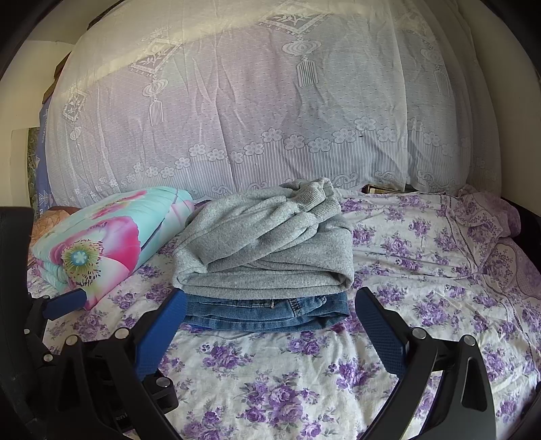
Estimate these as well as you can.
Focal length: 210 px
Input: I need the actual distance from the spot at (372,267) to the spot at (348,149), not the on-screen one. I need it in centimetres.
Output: My estimate is 26.4 cm.
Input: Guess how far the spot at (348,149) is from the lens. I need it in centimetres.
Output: It's roughly 42.5 cm from the lens.
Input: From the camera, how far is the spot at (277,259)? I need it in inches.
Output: It's roughly 9.1 in from the lens.
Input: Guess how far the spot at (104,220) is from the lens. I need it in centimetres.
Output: About 35.0 cm from the camera.
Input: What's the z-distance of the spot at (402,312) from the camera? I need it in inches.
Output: 10.3 in, roughly.
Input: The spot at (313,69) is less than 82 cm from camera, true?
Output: Yep
